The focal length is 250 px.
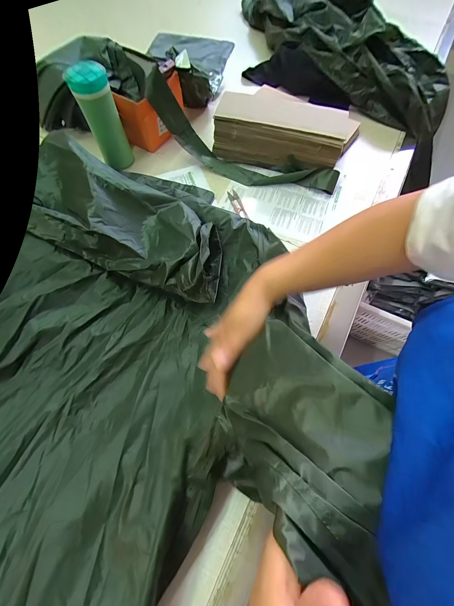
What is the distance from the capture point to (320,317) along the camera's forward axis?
48.4 cm

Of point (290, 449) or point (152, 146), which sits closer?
point (290, 449)

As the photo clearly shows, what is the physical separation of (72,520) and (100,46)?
948 mm

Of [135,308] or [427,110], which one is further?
[427,110]

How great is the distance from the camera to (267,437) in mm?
224

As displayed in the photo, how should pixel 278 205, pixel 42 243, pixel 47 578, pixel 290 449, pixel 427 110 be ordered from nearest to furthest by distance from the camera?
pixel 290 449, pixel 47 578, pixel 42 243, pixel 278 205, pixel 427 110

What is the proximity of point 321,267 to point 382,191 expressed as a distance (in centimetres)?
49.7

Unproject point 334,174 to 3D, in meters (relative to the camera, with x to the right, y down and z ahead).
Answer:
(0.257, -0.308, 0.610)

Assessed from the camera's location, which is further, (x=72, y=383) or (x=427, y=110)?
(x=427, y=110)

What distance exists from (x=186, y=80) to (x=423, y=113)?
68.9 cm

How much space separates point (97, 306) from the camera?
1.487ft

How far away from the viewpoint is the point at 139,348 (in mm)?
447

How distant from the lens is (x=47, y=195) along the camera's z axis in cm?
46.5

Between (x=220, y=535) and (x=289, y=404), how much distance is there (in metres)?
0.28

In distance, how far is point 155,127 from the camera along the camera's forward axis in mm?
584

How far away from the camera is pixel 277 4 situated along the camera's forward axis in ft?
2.35

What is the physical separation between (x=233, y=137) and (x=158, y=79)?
0.614ft

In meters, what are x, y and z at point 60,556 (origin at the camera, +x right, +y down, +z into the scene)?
(-0.217, 0.331, 0.333)

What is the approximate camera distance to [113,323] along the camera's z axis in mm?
453

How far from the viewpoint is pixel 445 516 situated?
11.9cm

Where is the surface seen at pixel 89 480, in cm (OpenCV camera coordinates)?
(-19.4, 25.0, 35.9)

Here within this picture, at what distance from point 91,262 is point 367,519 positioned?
1.643ft

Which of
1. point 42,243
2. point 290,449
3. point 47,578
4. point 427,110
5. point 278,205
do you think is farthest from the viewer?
point 427,110
